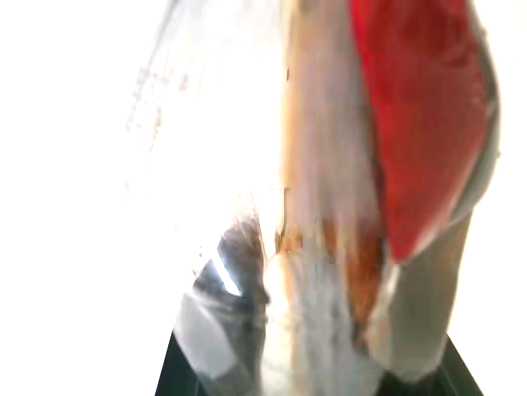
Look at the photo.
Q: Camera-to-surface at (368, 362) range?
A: 2.4 inches
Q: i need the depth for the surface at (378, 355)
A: 2.5 inches
